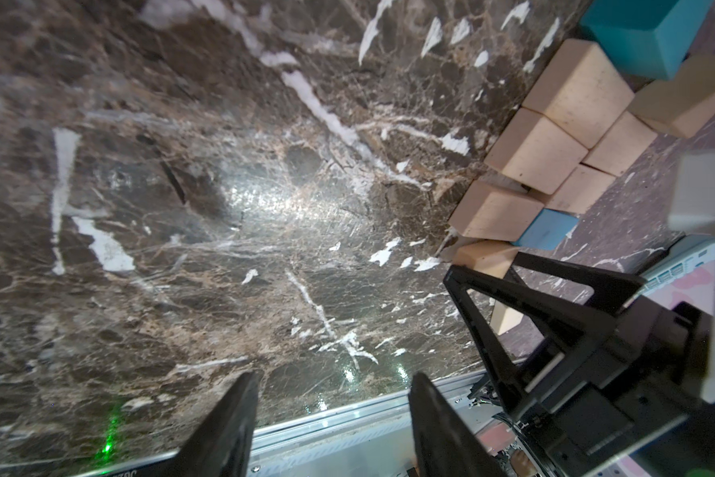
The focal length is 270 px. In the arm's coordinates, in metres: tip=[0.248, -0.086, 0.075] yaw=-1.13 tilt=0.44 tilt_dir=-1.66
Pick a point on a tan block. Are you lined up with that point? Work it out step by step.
Tan block: at (581, 93)
Going straight down, the gripper lands at: (286, 261)
Gap right in the image ≈ 0.147 m
Gap up in the image ≈ 0.067 m
Image right, in the arm's axes = (cos(yaw), sin(yaw)) = (cos(-1.13), sin(-1.13)) = (0.427, -0.904)
Image up, in the arm's axes = (-sin(yaw), cos(yaw)) = (0.904, 0.427)
Move = gap right × image right + gap up × image up = 0.147 × (0.427, -0.904) + 0.067 × (0.904, 0.427) = (0.123, -0.104) m
Target = tip + move = (0.248, -0.086) + (0.123, -0.104) = (0.371, -0.190) m
Length of the move = √(0.123² + (-0.104)²) = 0.161 m
Lined up (within 0.02 m)? 0.161 ≥ 0.02, so no
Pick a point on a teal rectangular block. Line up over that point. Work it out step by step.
Teal rectangular block: at (643, 27)
Going straight down, the gripper lands at: (286, 261)
Gap right in the image ≈ 0.144 m
Gap up in the image ≈ 0.091 m
Image right, in the arm's axes = (cos(yaw), sin(yaw)) = (cos(-1.13), sin(-1.13)) = (0.427, -0.904)
Image up, in the arm's axes = (-sin(yaw), cos(yaw)) = (0.904, 0.427)
Move = gap right × image right + gap up × image up = 0.144 × (0.427, -0.904) + 0.091 × (0.904, 0.427) = (0.144, -0.091) m
Target = tip + move = (0.248, -0.086) + (0.144, -0.091) = (0.392, -0.177) m
Length of the move = √(0.144² + (-0.091)²) = 0.170 m
Lined up already (within 0.02 m)? 0.170 ≥ 0.02, so no
